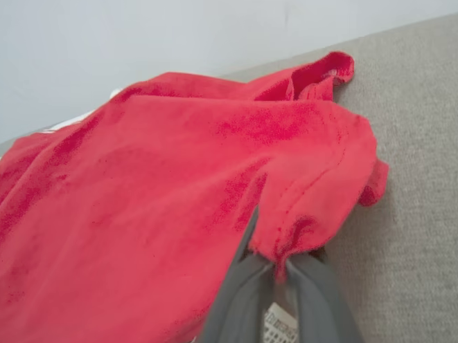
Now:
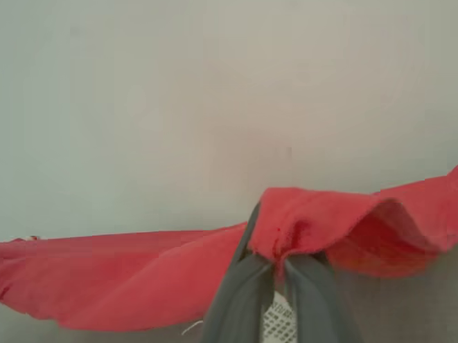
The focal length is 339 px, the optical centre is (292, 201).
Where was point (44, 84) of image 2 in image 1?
out of view
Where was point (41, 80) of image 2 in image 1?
out of view
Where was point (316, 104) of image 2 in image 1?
out of view
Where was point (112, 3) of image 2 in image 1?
out of view
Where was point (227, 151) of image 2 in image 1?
out of view
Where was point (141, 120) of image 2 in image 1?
out of view
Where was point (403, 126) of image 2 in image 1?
out of view
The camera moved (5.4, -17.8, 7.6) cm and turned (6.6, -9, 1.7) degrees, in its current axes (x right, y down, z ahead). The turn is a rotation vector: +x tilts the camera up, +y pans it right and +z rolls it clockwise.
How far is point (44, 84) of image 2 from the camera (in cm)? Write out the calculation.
Match in image 1: out of view, so can't triangulate
Depth by eye: about 46.8 cm
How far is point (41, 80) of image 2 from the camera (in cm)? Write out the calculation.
Match in image 1: out of view, so can't triangulate
Depth by eye: about 46.7 cm
